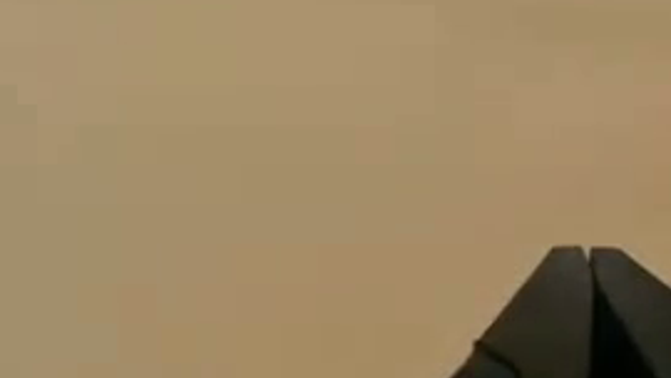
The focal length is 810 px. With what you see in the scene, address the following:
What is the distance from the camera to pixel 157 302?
27.6cm

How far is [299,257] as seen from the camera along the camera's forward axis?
0.857 feet

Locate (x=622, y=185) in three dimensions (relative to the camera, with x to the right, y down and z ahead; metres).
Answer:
(0.084, -0.001, 0.227)

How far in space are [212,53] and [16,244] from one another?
0.091m

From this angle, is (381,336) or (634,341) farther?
(381,336)

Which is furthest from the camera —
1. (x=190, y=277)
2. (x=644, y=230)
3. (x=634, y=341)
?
(x=190, y=277)

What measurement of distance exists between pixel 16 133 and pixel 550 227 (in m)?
0.192

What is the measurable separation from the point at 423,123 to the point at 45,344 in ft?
0.462

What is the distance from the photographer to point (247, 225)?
271 millimetres

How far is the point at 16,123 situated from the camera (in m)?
0.314

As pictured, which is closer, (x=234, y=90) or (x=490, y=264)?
(x=490, y=264)

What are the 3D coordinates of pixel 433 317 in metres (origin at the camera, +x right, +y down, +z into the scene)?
(0.029, 0.038, 0.240)

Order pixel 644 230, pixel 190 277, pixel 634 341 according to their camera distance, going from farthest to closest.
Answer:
pixel 190 277
pixel 644 230
pixel 634 341

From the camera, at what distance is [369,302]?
249mm

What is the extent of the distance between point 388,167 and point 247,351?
0.230 ft

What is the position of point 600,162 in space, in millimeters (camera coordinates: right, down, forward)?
(78, -7, 230)

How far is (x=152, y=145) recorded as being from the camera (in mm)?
291

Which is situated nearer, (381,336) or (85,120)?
(381,336)

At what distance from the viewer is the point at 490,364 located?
71 mm

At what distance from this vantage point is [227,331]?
26.5cm

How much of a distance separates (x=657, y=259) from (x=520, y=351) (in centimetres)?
16.4

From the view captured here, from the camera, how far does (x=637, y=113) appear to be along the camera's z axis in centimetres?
22.9

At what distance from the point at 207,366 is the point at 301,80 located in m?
0.094
